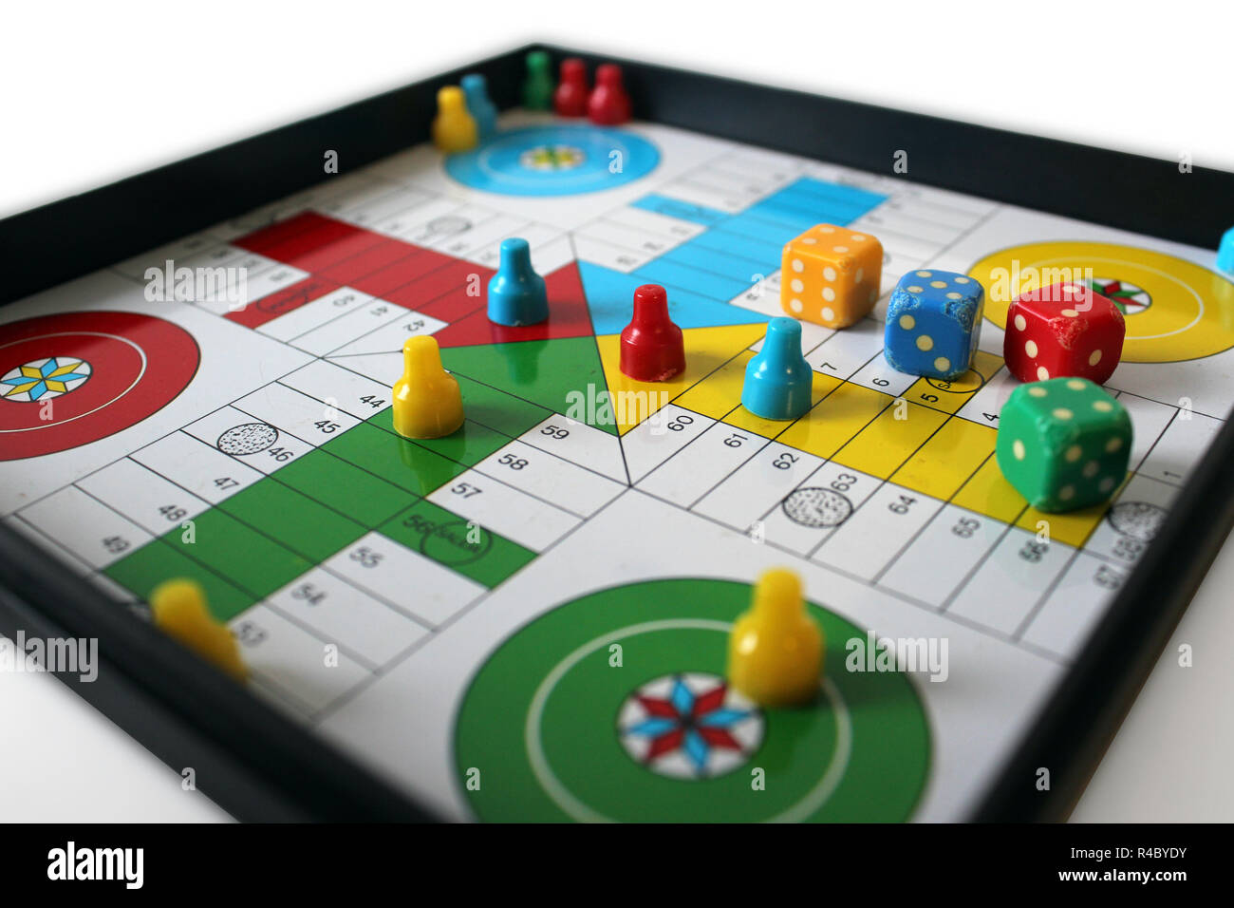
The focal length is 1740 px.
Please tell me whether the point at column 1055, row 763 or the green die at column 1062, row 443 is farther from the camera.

green die at column 1062, row 443

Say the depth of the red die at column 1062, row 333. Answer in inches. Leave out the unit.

10.9

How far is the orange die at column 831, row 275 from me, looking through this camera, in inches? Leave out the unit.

11.7

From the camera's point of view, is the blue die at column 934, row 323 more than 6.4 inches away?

Yes

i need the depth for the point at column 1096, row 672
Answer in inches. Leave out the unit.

8.7

